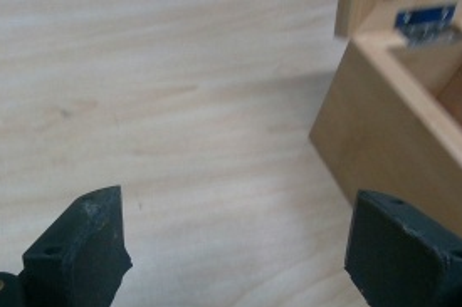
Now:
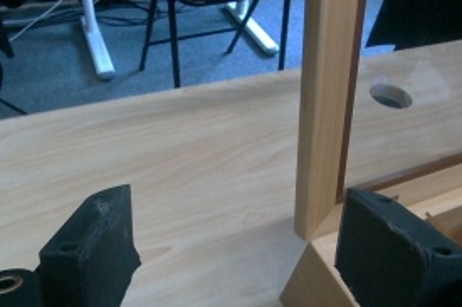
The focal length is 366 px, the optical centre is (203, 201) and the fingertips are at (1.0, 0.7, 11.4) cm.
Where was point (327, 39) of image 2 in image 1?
out of view
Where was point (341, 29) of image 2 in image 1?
out of view
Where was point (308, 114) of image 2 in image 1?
out of view
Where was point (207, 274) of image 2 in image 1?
[234, 110]
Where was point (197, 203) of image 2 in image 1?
[227, 53]
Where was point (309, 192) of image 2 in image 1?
out of view
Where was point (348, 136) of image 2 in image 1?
out of view
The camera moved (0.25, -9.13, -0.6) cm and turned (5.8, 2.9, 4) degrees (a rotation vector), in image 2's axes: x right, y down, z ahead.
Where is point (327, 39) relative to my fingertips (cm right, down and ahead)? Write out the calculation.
In image 1: out of view, so can't triangulate
Depth ≈ 15.8 cm
Right of the camera = (x − centre x) × depth / focal length = (327 − 203) × 15.8 / 366 = 5.4 cm
Down from the camera = (y − centre y) × depth / focal length = (39 − 201) × 15.8 / 366 = -7.0 cm
Offset = (right, down, depth) − fingertips = (5.4, -7.0, 15.8) − (1.0, 0.7, 11.4) = (4.4, -7.7, 4.4) cm
If I closed now, would that point be between the fingertips? no
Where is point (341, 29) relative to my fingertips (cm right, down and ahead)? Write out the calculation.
In image 1: out of view, so can't triangulate
Depth ≈ 15.9 cm
Right of the camera ≈ 6.1 cm
Down from the camera ≈ -7.6 cm
Offset = (right, down, depth) − fingertips = (6.1, -7.6, 15.9) − (1.0, 0.7, 11.4) = (5.1, -8.3, 4.5) cm
If I closed now, would that point be between the fingertips? no
